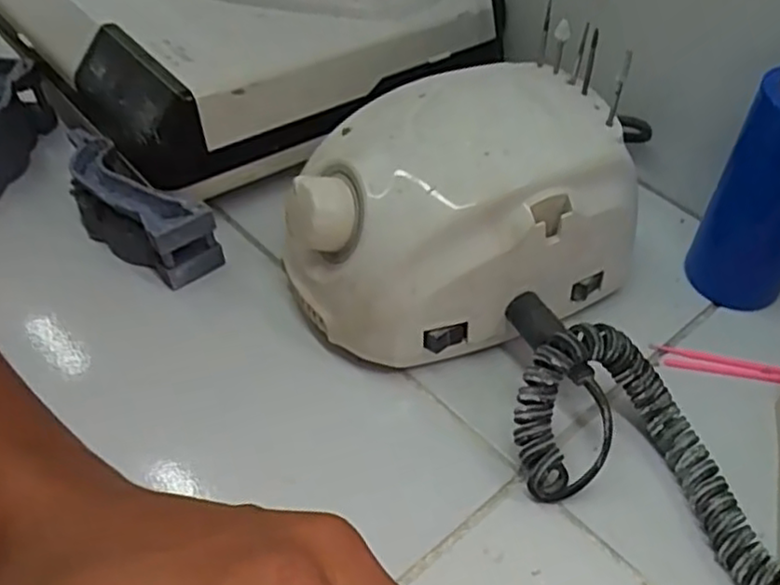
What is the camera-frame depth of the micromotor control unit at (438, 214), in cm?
29.9
